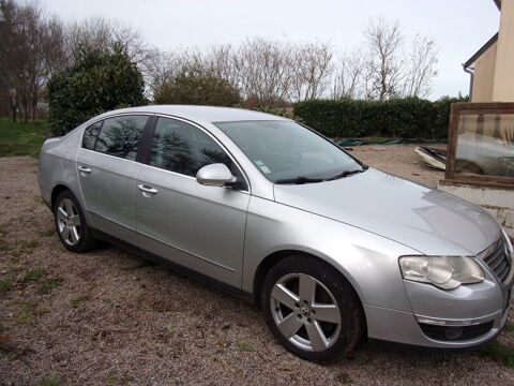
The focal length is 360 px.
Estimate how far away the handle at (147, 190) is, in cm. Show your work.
Endpoints: (137, 186), (158, 192)
Physical span ≈ 16.7 cm
Apparent span = √((158 − 137)² + (192 − 186)²) = 22 px
Depth = focal length × physical span ÷ apparent span = 360 × 16.7 ÷ 22 = 273.3 cm
